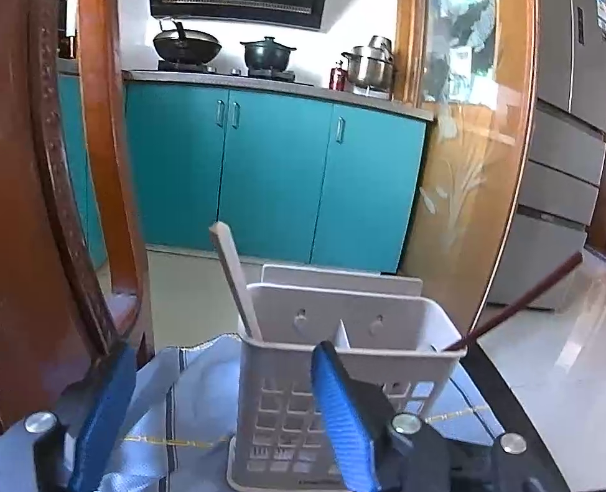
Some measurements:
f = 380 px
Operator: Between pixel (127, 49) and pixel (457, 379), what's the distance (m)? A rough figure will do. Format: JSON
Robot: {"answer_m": 2.0}
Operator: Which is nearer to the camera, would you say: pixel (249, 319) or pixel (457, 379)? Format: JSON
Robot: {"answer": "pixel (249, 319)"}
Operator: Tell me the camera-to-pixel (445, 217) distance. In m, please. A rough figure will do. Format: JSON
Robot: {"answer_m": 1.4}
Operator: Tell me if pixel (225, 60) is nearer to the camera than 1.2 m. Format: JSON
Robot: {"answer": false}
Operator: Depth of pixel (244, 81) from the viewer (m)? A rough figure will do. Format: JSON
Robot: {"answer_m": 1.4}
